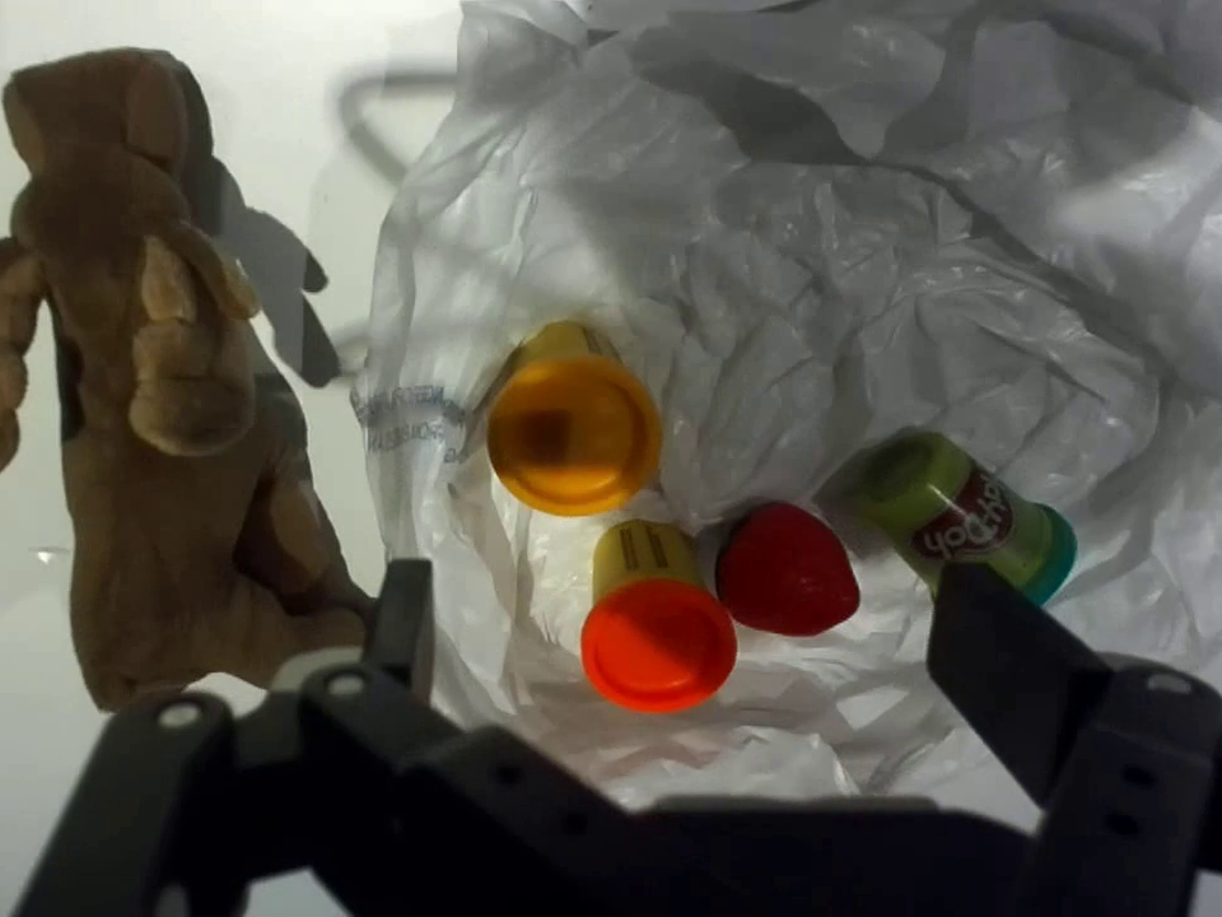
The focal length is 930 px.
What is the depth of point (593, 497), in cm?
27.9
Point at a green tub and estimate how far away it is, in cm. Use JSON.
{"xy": [954, 511], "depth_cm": 29.8}
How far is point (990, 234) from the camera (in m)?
0.29
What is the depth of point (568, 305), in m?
0.29
